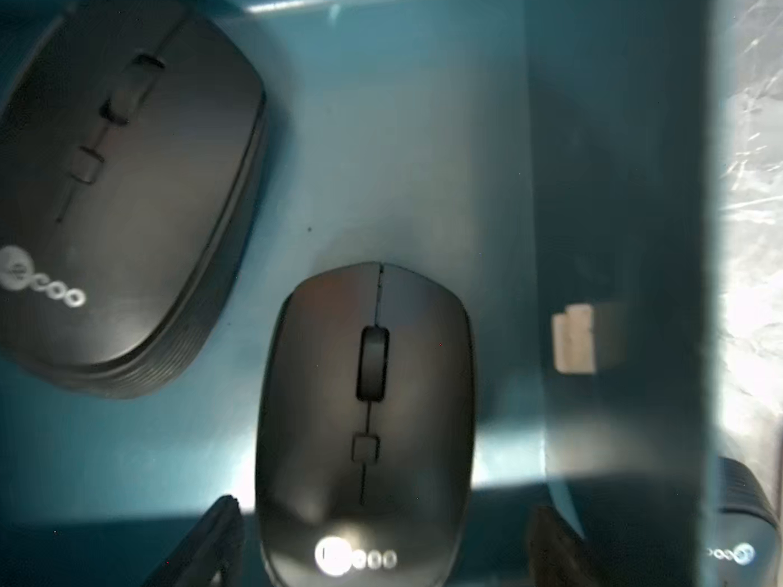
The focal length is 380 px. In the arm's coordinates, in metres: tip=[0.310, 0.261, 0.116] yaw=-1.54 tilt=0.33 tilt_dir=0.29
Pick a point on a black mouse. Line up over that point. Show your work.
Black mouse: pixel (366, 443)
Spot straight below the gripper: (403, 527)
Error right in the picture ≈ -0.008 m
Error up in the picture ≈ 0.022 m
Picture right, in the arm's axes = (cos(yaw), sin(yaw)) = (cos(-1.54), sin(-1.54)) = (0.031, -1.000)
Picture up, in the arm's axes = (-sin(yaw), cos(yaw)) = (1.000, 0.031)
Move = error right * picture right + error up * picture up = -0.008 * (0.031, -1.000) + 0.022 * (1.000, 0.031) = (0.022, 0.009) m
Goal = tip + move = (0.310, 0.261) + (0.022, 0.009) = (0.332, 0.270) m
Distance to move = sqrt(0.022^2 + 0.009^2) = 0.024 m
Lined up before the move (within 0.02 m)? 0.024 >= 0.02, so no
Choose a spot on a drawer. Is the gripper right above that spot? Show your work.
Drawer: pixel (398, 159)
Spot straight below the gripper: (403, 527)
Error right in the picture ≈ -0.004 m
Error up in the picture ≈ 0.088 m
Picture right, in the arm's axes = (cos(yaw), sin(yaw)) = (cos(-1.54), sin(-1.54)) = (0.031, -1.000)
Picture up, in the arm's axes = (-sin(yaw), cos(yaw)) = (1.000, 0.031)
Move = error right * picture right + error up * picture up = -0.004 * (0.031, -1.000) + 0.088 * (1.000, 0.031) = (0.088, 0.007) m
Goal = tip + move = (0.310, 0.261) + (0.088, 0.007) = (0.398, 0.268) m
Distance to move = sqrt(0.088^2 + 0.007^2) = 0.088 m
Lined up (within 0.02 m)? 0.088 >= 0.02, so no
